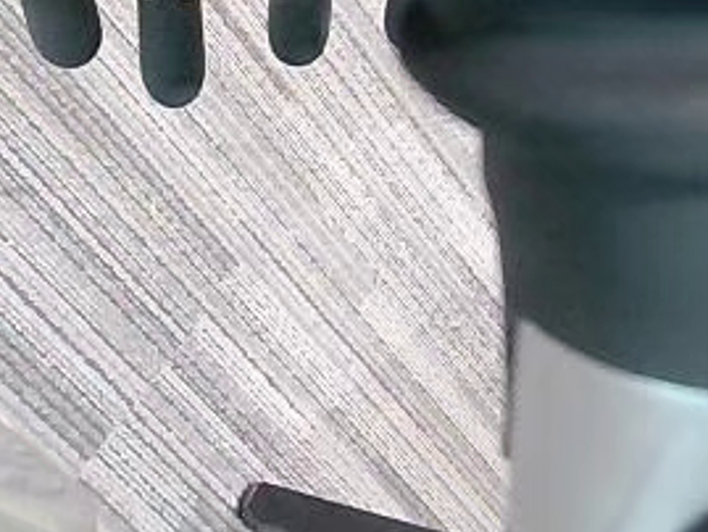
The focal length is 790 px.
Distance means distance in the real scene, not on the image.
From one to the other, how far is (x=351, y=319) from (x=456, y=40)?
0.52 m

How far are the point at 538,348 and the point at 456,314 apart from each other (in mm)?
576

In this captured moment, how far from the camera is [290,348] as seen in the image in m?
0.55

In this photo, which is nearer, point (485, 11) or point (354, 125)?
point (485, 11)

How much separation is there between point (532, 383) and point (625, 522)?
12 mm

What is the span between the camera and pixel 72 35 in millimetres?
168

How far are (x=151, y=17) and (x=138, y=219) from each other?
0.34 metres

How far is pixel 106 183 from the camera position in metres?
0.47

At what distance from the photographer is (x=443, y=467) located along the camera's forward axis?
623 mm

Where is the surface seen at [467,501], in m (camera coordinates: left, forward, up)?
(-0.079, 0.634, -0.175)

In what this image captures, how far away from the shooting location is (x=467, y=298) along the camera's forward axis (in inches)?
25.49

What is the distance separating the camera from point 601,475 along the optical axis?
67mm

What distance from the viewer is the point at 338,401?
56.9cm

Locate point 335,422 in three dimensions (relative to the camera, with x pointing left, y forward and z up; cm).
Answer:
(1.6, 56.6, -10.8)

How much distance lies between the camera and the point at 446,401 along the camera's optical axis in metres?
0.63

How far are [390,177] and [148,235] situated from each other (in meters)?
0.20

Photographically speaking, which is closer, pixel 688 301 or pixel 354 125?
pixel 688 301

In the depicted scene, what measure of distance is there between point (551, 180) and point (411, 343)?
556 mm

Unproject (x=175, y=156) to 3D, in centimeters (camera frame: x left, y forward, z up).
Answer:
(11.6, 49.7, 7.0)

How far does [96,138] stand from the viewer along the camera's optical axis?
1.519 ft

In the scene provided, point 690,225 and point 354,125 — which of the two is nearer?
point 690,225
